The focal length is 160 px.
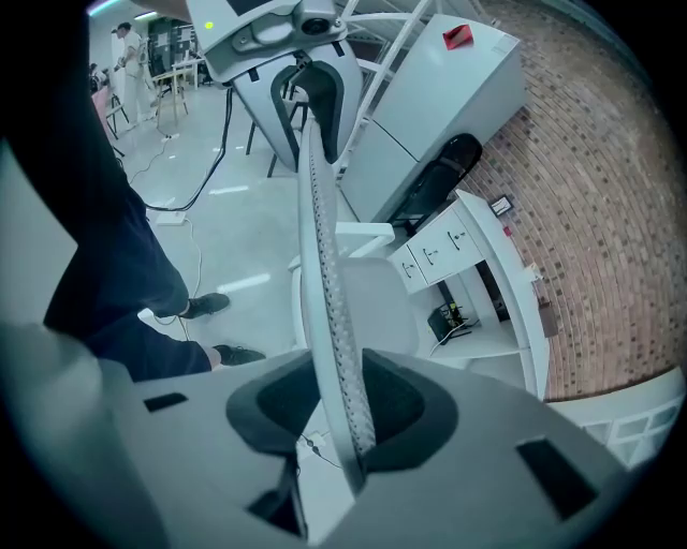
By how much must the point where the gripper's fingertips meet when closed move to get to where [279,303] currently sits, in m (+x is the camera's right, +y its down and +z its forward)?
(-0.334, 0.121, 0.733)

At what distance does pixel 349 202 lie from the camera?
51.61 inches

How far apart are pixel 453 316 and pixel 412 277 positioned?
0.661 m

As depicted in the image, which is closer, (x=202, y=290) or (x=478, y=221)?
(x=478, y=221)

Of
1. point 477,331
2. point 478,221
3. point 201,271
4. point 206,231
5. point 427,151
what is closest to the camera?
point 478,221

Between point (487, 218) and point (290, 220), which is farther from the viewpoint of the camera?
point (290, 220)

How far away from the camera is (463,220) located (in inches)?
26.43

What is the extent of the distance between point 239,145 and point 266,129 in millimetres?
1877

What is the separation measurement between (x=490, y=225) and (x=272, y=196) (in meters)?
1.411

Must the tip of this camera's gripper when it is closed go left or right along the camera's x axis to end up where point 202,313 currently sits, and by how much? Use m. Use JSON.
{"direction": "left", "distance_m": 0.666}

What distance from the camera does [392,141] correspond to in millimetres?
779

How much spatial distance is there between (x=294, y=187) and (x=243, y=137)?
1.007 meters

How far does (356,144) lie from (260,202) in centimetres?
86.5

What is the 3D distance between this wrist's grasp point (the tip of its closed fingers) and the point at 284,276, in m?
0.871

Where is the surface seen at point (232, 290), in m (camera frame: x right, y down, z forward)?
(-0.592, 0.097, 0.773)

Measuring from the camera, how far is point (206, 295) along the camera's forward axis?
67.0 centimetres

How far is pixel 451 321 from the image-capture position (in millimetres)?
1209

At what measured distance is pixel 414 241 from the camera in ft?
3.132

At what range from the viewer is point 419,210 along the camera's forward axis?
1.048 m

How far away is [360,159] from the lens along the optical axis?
1045 mm

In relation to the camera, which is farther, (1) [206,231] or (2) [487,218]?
(1) [206,231]

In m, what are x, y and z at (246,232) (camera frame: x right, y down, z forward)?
(-0.608, -0.255, 0.924)

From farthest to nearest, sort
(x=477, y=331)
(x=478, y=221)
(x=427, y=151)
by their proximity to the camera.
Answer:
(x=477, y=331), (x=427, y=151), (x=478, y=221)

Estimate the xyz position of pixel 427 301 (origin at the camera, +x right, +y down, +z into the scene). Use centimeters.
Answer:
(71.8, 25.0, 125.5)

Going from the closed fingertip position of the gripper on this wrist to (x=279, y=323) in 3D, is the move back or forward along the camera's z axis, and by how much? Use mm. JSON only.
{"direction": "forward", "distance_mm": 694}

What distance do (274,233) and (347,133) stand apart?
987 mm

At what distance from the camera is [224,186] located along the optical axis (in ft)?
3.248
